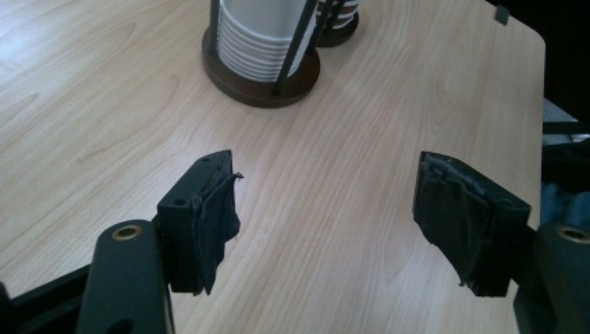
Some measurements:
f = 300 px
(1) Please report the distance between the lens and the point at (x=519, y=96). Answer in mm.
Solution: Estimated at 370 millimeters.
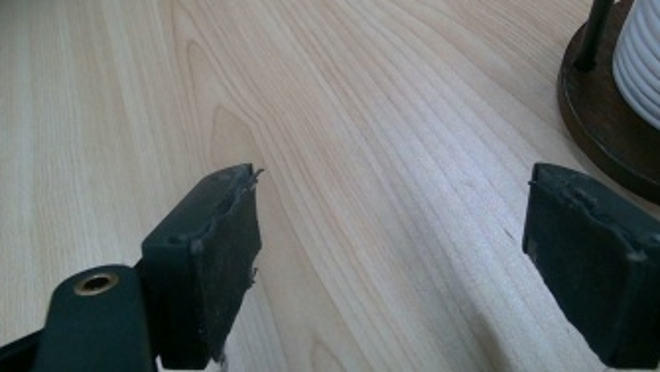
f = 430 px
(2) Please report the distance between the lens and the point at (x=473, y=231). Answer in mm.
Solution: Estimated at 158 millimeters.
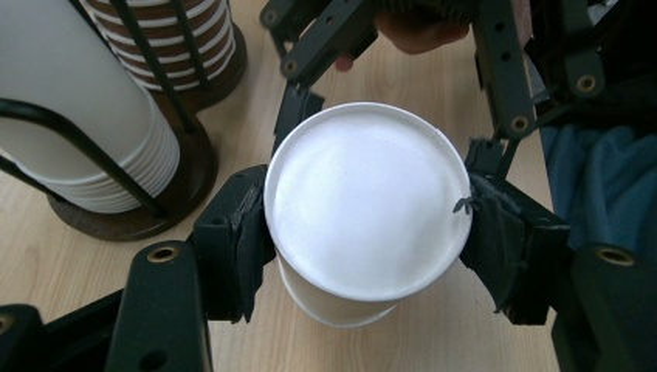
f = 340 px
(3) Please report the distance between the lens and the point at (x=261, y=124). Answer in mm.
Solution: Estimated at 259 millimeters.
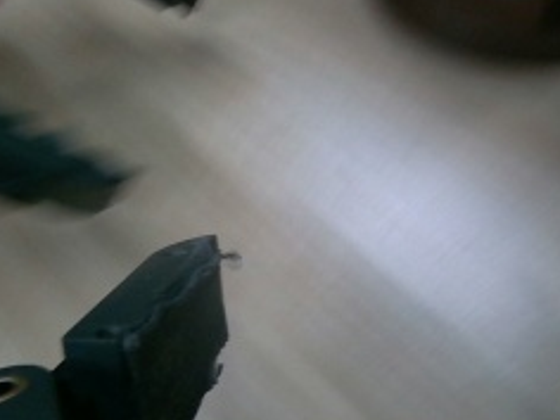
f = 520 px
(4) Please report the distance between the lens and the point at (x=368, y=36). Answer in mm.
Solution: Estimated at 161 millimeters.
